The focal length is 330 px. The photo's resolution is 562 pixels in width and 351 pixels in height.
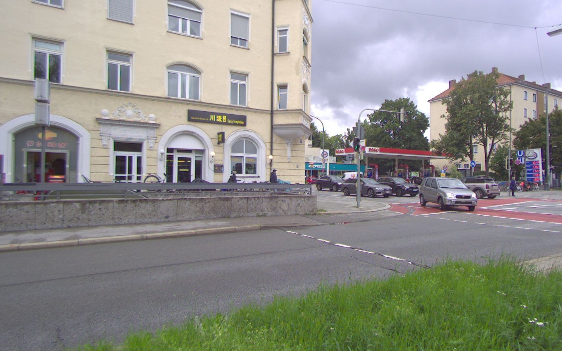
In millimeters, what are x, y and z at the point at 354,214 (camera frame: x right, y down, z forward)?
(2802, 1413, 12683)

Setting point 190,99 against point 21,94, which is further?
point 190,99

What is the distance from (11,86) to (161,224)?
11375 millimetres

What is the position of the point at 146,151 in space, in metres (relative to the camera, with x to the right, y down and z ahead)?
(-7.08, -1.23, 17.88)

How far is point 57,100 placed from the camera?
16.0 metres

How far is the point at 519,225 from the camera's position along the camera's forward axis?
32.7 ft

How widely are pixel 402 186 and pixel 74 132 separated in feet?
71.4

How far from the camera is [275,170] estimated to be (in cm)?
2159

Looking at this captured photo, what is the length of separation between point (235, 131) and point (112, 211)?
11305mm

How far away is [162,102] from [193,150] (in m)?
3.02

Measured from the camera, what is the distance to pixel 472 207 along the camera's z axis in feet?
51.5

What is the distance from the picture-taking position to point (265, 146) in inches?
835

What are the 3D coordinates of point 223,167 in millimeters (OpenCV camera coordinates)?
(-3379, -486, 19909)

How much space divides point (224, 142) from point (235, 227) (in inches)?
435

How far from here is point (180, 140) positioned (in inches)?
744

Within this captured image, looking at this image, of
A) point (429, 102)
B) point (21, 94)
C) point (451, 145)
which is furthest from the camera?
point (429, 102)

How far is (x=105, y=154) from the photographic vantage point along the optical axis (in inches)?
667

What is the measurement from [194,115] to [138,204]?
390 inches

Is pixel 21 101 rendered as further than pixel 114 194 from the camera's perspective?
Yes

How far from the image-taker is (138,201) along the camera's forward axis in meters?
9.95

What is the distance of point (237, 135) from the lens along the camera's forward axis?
66.7 feet

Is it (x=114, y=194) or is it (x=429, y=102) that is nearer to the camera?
(x=114, y=194)

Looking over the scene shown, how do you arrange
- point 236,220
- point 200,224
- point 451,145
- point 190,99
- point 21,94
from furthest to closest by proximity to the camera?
point 451,145 > point 190,99 > point 21,94 > point 236,220 > point 200,224
